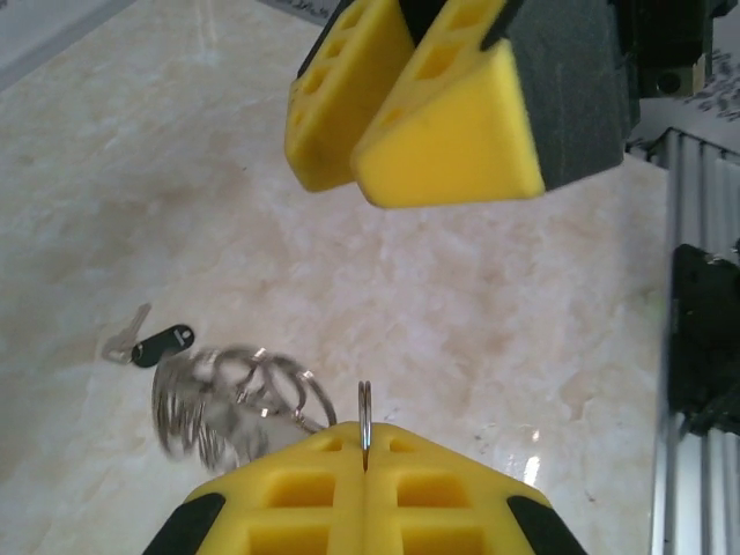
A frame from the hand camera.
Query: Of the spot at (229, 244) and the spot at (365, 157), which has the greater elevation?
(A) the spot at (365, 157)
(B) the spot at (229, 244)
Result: A
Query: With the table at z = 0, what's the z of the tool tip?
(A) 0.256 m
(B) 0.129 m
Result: A
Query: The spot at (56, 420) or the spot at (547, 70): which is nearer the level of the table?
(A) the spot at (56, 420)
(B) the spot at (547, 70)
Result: A
